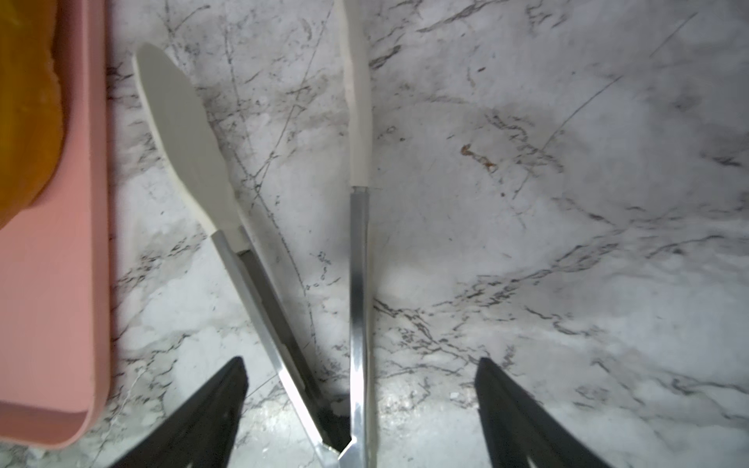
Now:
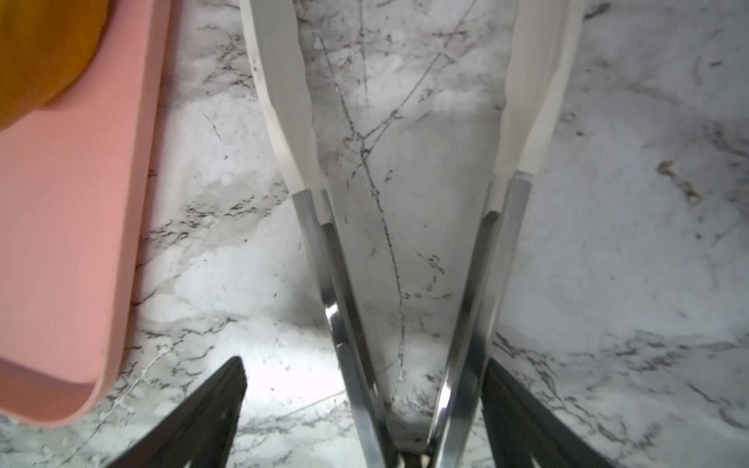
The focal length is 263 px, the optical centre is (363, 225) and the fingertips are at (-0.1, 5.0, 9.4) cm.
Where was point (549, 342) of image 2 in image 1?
[417, 299]
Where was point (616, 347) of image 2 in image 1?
[466, 292]
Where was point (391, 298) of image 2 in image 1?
[297, 291]
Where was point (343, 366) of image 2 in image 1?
[270, 353]
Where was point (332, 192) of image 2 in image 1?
[246, 223]
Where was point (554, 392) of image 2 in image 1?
[430, 338]
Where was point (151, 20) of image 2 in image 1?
[91, 129]
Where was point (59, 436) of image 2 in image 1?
[74, 460]
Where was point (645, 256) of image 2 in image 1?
[469, 218]
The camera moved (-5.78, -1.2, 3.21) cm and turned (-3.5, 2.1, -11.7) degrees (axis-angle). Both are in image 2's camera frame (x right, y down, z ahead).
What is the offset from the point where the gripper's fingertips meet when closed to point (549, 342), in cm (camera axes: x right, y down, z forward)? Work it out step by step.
In image 1: (417, 299)
Lens distortion: small
With the camera's turn undone = (417, 299) rotated by (3.5, -2.1, 11.7) degrees = (392, 290)
Parallax in x = 392 − 549 = -157 px
Pixels from centre = 392 − 363 = 29 px
Depth = (focal length × move right − pixels from centre × move ahead) / parallax = (263 × (-5.78) − 29 × 3.21) / (-157) = (-1520.14 − 93.09) / (-157) = -1613.23 / (-157) = 10.3 cm
Right of the camera ≈ 7.3 cm
Down from the camera ≈ 4.3 cm
Offset = (right, down, depth) − fingertips = (7.3, 4.3, 10.3) − (-0.1, 5.0, 9.4) = (7.4, -0.7, 0.9) cm
If I closed now, would that point be between the fingertips? no
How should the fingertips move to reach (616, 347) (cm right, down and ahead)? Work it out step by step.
In image 1: (466, 292)
Lens distortion: small
With the camera's turn undone = (466, 292) rotated by (3.5, -2.1, 11.7) degrees = (440, 292)
Parallax in x = 440 − 616 = -176 px
Pixels from centre = 440 − 363 = 77 px
Depth = (focal length × move right − pixels from centre × move ahead) / parallax = (263 × (-5.78) − 77 × 3.21) / (-176) = (-1520.14 − 247.17) / (-176) = -1767.31 / (-176) = 10.0 cm
Right of the camera ≈ 9.7 cm
Down from the camera ≈ 4.4 cm
Offset = (right, down, depth) − fingertips = (9.7, 4.4, 10.0) − (-0.1, 5.0, 9.4) = (9.8, -0.6, 0.6) cm
If I closed now, would that point be between the fingertips? no
